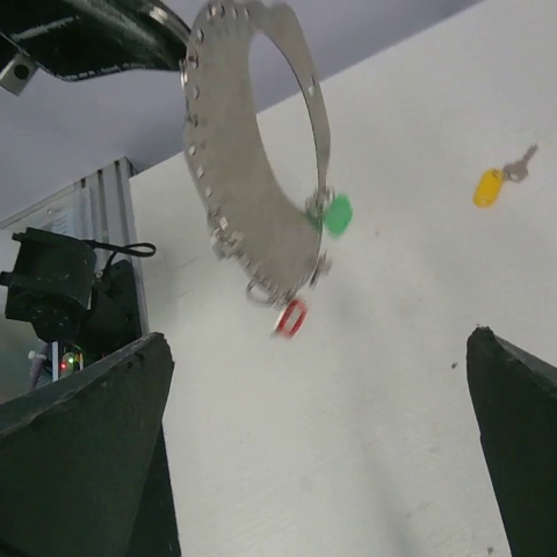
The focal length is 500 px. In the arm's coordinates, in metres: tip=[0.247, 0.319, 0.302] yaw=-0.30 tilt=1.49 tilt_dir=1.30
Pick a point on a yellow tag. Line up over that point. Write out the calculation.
Yellow tag: pixel (490, 185)
Going straight down, the gripper lands at: (434, 514)
Gap right in the image ≈ 0.096 m
Gap up in the image ≈ 0.308 m
Image right, in the arm's axes = (cos(yaw), sin(yaw)) = (cos(-0.30), sin(-0.30)) = (0.955, -0.296)
Image up, in the arm's axes = (-sin(yaw), cos(yaw)) = (0.296, 0.955)
Move = gap right * image right + gap up * image up = 0.096 * (0.955, -0.296) + 0.308 * (0.296, 0.955) = (0.183, 0.266) m
Target = tip + move = (0.247, 0.319) + (0.183, 0.266) = (0.430, 0.585) m
Length of the move = sqrt(0.183^2 + 0.266^2) = 0.323 m
Lined up before the move (within 0.02 m)? 0.323 >= 0.02, so no
